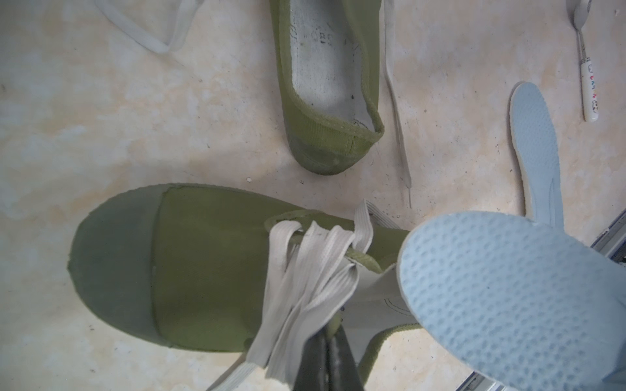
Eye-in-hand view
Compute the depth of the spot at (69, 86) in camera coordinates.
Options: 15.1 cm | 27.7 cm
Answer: 15.1 cm
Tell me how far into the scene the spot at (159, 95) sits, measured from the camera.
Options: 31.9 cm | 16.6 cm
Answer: 16.6 cm
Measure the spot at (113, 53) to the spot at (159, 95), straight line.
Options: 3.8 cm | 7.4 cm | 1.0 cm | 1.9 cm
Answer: 3.8 cm
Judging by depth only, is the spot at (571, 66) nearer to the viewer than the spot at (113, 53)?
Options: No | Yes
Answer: No
